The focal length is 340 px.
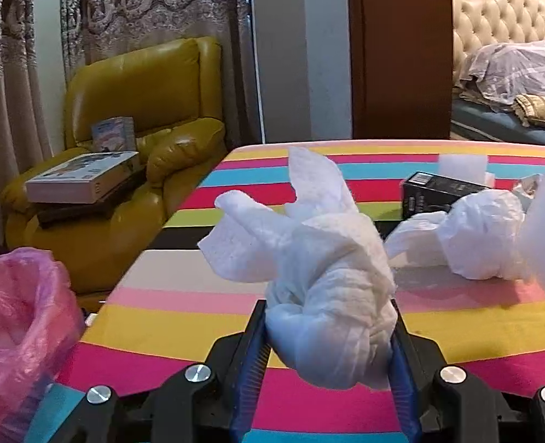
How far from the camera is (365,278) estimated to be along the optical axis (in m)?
0.093

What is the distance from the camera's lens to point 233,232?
131 mm

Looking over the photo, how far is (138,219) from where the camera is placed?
961 millimetres

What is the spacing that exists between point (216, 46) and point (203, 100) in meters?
0.310

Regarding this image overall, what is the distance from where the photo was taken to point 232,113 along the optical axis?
5.660ft

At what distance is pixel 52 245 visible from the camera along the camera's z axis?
93.7cm

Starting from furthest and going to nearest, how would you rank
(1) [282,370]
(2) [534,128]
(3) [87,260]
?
(2) [534,128]
(3) [87,260]
(1) [282,370]

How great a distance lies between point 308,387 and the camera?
175mm

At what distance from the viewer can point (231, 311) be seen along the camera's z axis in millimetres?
242

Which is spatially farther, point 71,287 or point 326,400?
point 71,287

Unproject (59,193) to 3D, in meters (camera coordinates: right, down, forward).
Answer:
(-0.674, -0.088, 0.907)

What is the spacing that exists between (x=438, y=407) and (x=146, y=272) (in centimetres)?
28.6

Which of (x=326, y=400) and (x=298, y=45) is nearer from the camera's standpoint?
(x=326, y=400)

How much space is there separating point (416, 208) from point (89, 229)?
963mm

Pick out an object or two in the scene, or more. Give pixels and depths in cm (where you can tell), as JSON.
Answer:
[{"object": "yellow armchair", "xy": [134, 151]}, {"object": "black box", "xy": [435, 192], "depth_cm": 28.4}, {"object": "crumpled white bag", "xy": [468, 239], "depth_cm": 20.3}, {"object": "crumpled white tissue wad", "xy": [320, 271], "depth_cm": 9.8}, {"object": "striped table", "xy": [490, 348], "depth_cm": 16.8}]

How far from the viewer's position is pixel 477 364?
6.32 inches

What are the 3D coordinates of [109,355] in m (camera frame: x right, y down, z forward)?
(-0.123, 0.094, 0.213)

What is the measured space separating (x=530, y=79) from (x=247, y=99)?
5.083ft
